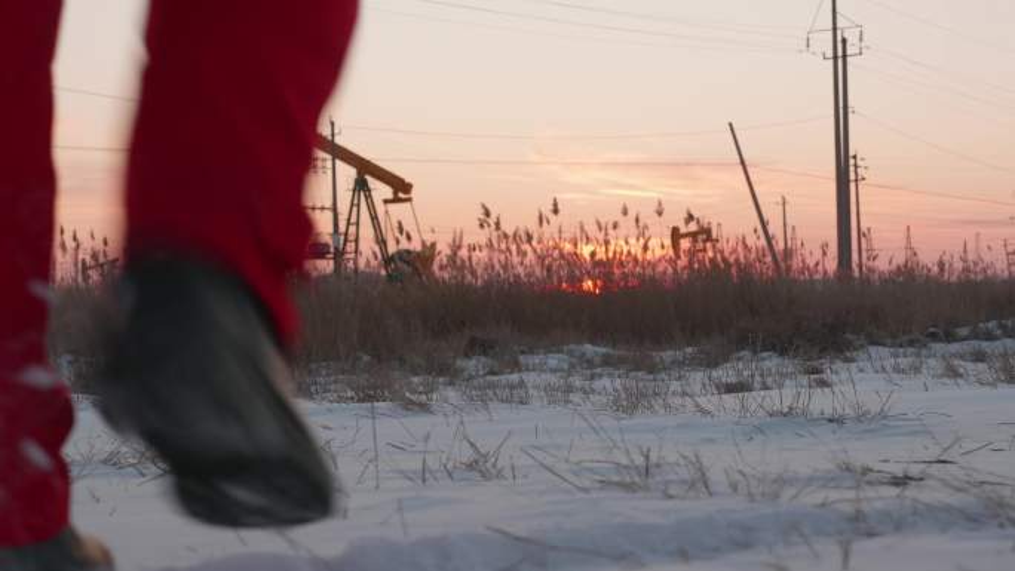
How far does the camera sit from the black boot @ (212, 396)?
(a) 10.5 ft
(b) 5.1 ft

b

